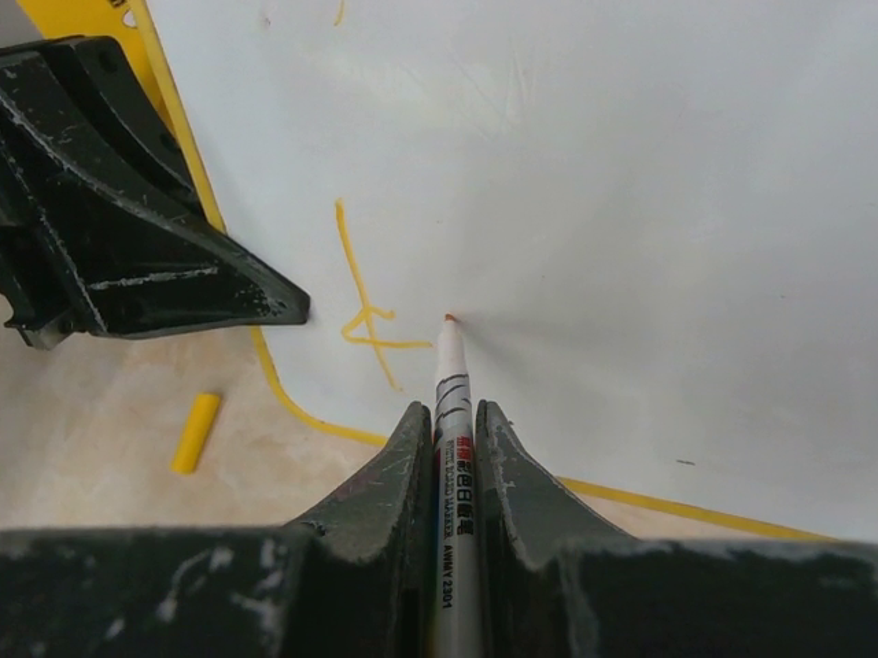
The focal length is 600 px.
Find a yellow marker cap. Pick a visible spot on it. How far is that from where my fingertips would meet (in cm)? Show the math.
Where the fingertips would meet: at (460, 414), depth ≈ 14.9 cm
Yellow marker cap: at (203, 411), depth ≈ 30.6 cm
Forward = object depth − fingertip depth = 30.6 − 14.9 = 15.7 cm
Right of the fingertips ≈ -13.8 cm
Down from the fingertips ≈ 2.1 cm
Straight-line distance = √(forward² + right² + down²) = √(15.7² + (-13.8)² + 2.1²) = 21.0 cm
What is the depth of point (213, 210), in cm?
21.2
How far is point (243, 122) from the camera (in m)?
0.185
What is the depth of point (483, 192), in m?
0.170
